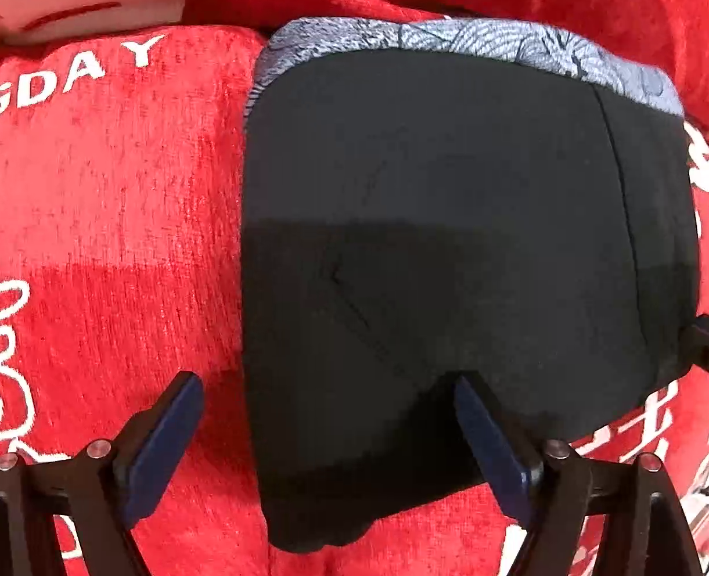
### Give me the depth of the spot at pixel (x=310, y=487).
around 10.9cm

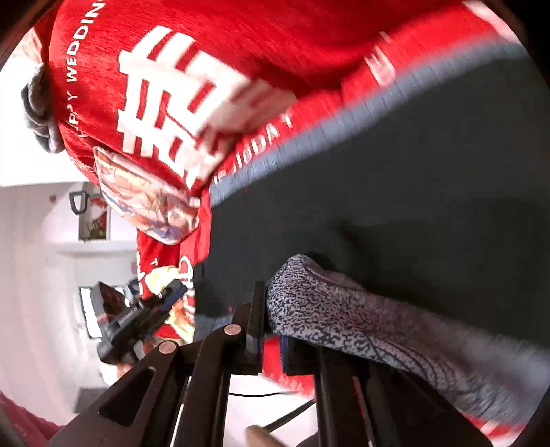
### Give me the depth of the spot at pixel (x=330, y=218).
around 23.0cm

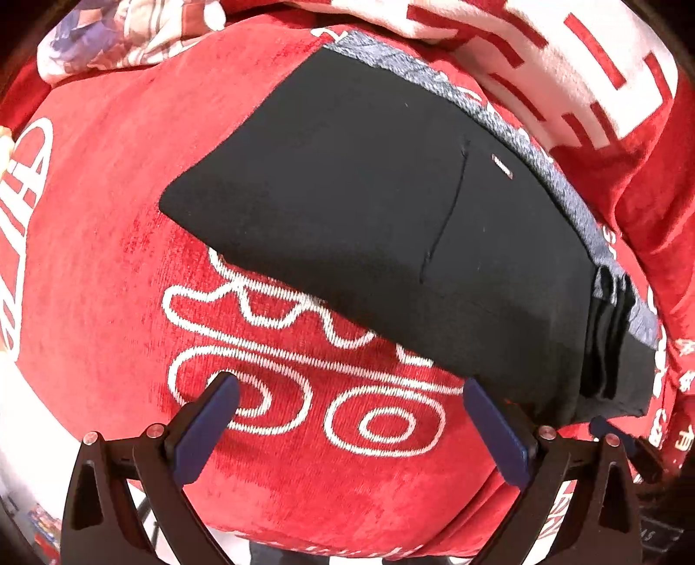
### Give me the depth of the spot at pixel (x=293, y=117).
around 13.2cm

